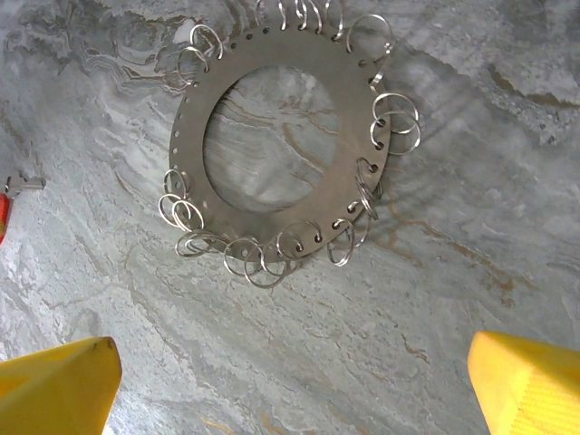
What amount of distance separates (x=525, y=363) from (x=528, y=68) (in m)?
0.135

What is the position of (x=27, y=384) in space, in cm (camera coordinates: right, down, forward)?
(-5.1, 3.2, 6.8)

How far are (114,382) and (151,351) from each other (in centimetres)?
14.4

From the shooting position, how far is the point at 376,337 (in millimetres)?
168

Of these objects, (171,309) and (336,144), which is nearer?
(336,144)

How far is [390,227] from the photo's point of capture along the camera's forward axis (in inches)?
6.72

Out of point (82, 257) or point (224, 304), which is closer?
point (224, 304)

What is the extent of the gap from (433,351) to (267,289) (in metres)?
0.088

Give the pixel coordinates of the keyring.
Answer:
(282, 154)

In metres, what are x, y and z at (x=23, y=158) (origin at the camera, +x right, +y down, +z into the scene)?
(-0.232, -0.052, 0.303)

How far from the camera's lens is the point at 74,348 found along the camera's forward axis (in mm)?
83

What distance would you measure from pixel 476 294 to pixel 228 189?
0.461 ft

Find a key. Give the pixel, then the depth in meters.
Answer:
(18, 184), 0.301 meters

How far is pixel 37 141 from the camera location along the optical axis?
0.973 ft

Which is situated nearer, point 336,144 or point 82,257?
point 336,144

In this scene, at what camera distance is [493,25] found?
16.0cm

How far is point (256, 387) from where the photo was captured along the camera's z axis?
0.192m

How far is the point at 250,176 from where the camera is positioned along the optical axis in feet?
0.675

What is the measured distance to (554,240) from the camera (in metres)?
0.143
